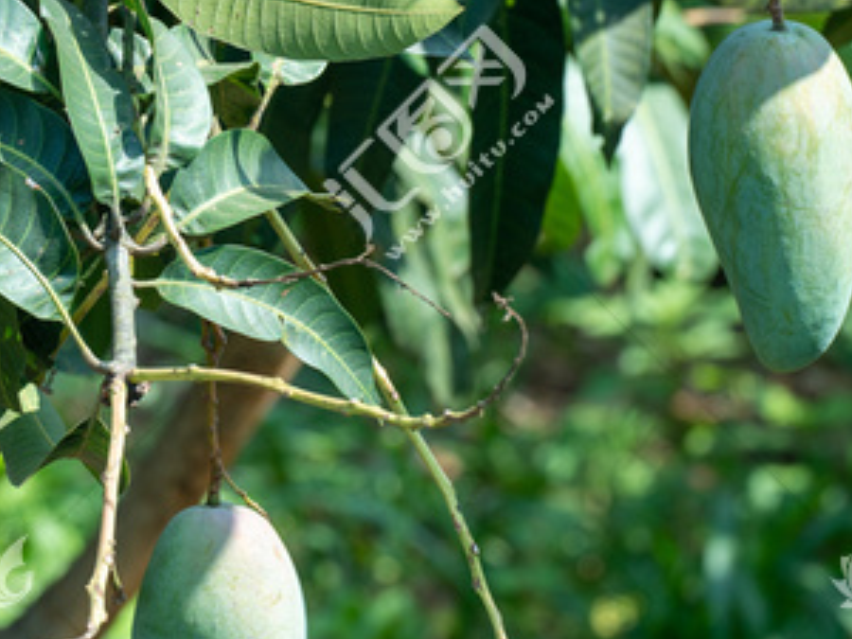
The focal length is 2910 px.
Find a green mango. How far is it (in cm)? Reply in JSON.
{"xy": [782, 186], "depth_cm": 97.0}
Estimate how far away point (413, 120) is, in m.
1.22
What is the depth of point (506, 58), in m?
1.23
